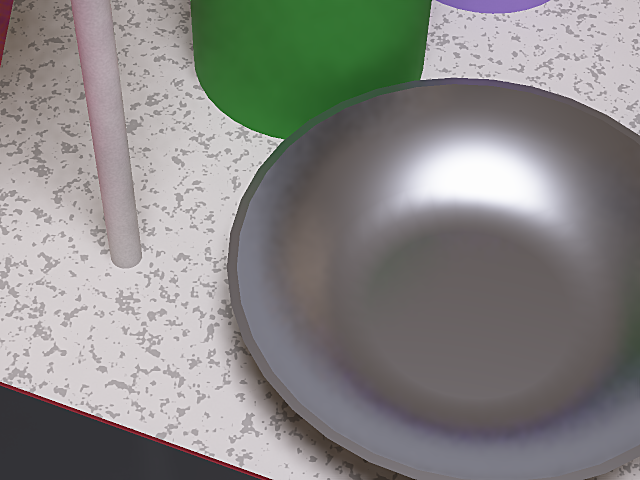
Relative to the camera, is point 315,189 nearer than point 106,54? Return JSON. Answer: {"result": false}
Relative to the camera, is point 632,458 nearer than the bowl at 451,280? Return JSON. Answer: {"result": true}
Where along the depth axis is point 432,342, counting from the camera, in mm? No need to be exact. Return JSON. Answer: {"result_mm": 437}
Checking: how far is point 531,446 from my camera right now, in mm? No need to be exact. Return JSON. Answer: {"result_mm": 410}
